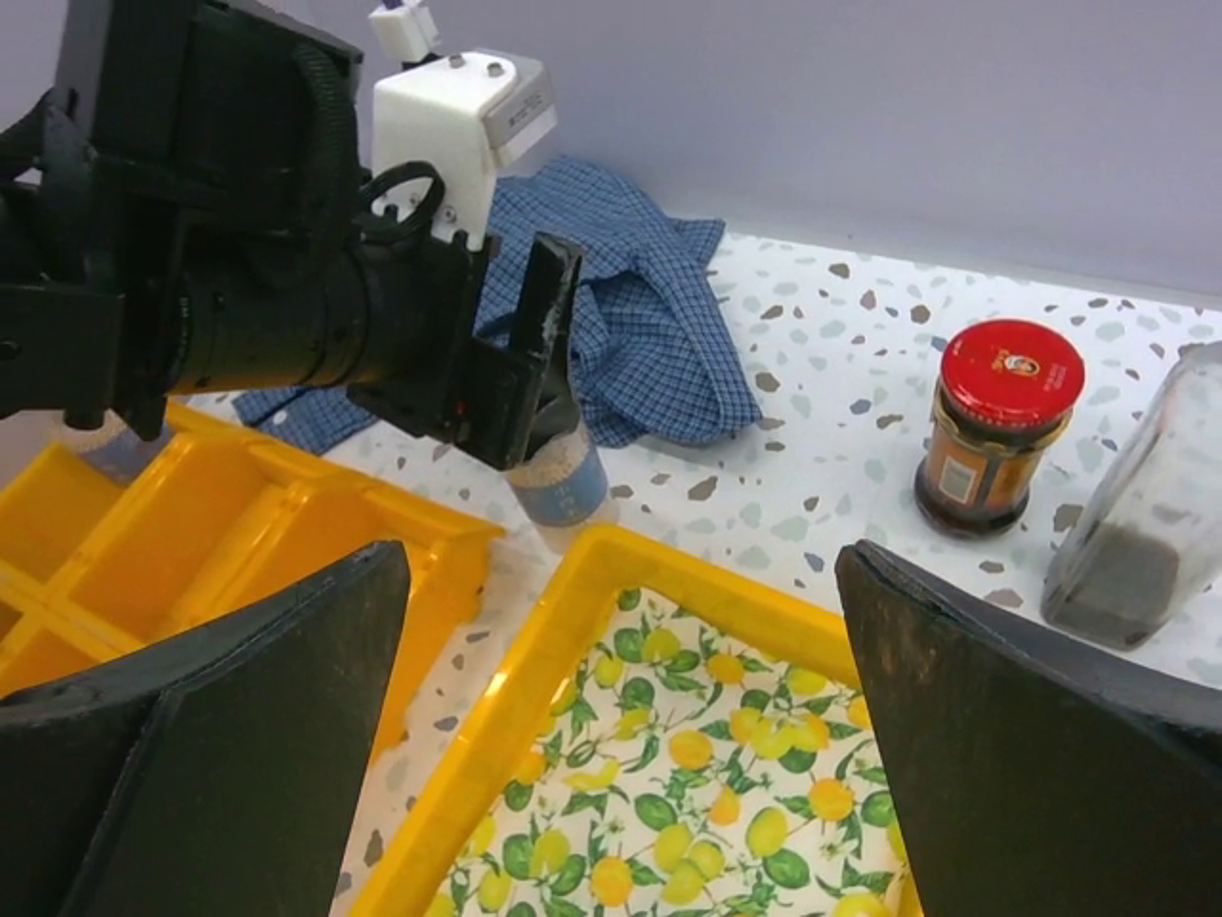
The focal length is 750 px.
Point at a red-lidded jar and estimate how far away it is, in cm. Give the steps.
Pixel: (1012, 381)
Endpoints: (933, 402), (1044, 450)
Span in pixels = sqrt((1044 - 933)^2 + (450 - 402)^2) = 121 px
Real span ≈ 5.8 cm
Depth = focal length * real span / span in pixels = 750 * 5.8 / 121 = 36.0 cm
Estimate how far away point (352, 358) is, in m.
0.274
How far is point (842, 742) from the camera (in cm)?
39.7
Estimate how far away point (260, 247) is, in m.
0.230
